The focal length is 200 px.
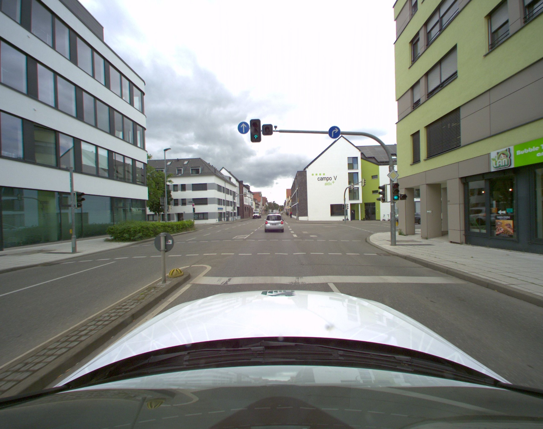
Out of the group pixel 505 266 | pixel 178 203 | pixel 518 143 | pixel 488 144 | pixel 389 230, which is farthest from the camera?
pixel 178 203

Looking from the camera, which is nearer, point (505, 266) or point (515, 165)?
point (505, 266)

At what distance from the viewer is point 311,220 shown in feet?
128

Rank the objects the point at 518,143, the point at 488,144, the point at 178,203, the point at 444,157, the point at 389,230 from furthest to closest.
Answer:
the point at 178,203, the point at 389,230, the point at 444,157, the point at 488,144, the point at 518,143

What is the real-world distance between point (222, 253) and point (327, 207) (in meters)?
33.2

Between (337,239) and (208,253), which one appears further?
(337,239)

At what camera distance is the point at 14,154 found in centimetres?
1265

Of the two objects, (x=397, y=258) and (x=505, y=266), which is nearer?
(x=505, y=266)

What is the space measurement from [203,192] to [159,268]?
3449 centimetres

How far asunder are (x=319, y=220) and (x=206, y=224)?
836 inches

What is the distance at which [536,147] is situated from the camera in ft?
21.9

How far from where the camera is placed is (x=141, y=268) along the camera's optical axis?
635 centimetres

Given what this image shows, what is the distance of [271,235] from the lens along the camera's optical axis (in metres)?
14.9

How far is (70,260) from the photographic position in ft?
29.5

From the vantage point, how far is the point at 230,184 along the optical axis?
50.8 metres

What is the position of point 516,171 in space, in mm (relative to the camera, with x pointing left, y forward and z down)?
(-8974, 7547, -1515)

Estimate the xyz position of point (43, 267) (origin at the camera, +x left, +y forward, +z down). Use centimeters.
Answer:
(894, 784, 205)

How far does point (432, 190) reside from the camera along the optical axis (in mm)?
11816

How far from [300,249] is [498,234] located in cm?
804

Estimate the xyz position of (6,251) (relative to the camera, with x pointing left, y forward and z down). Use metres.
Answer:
(13.54, 10.24, 1.88)

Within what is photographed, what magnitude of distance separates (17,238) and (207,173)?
88.0ft

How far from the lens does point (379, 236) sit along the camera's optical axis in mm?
13324

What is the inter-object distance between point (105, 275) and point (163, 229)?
12.5m
